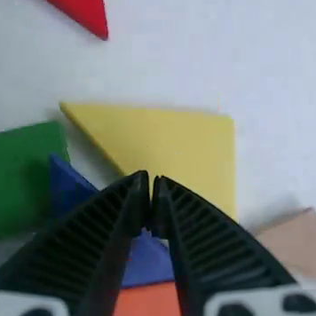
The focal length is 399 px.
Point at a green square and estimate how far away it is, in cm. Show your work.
Pixel: (11, 177)
Opposite edges: (6, 130), (28, 228)
Size in the image = sqrt((28 - 6)^2 + (228 - 130)^2) = 100 px
True size ≈ 3.5 cm
Depth = focal length * true size / size in the image = 399 * 3.5 / 100 = 14.0 cm
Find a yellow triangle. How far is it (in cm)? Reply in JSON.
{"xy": [166, 146], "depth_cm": 15.2}
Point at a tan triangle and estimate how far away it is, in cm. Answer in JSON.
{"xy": [303, 249], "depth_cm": 15.0}
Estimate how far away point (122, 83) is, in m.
0.16
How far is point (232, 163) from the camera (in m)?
0.16
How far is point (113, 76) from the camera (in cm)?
16.2
